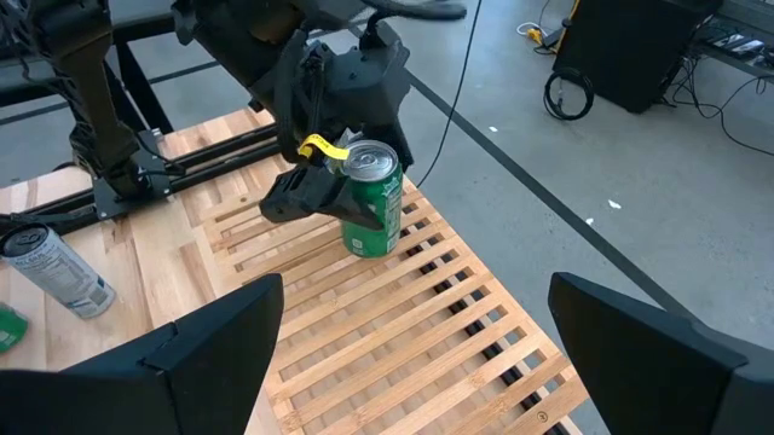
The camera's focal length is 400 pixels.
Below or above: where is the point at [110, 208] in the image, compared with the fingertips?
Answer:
above
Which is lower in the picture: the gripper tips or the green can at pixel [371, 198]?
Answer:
the gripper tips
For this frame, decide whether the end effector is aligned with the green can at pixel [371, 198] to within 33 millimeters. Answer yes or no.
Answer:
no
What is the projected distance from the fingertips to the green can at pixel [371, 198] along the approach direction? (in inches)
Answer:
9.6 inches
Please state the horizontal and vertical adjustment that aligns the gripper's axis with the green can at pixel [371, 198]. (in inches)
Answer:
left by 0.9 inches; down by 2.0 inches
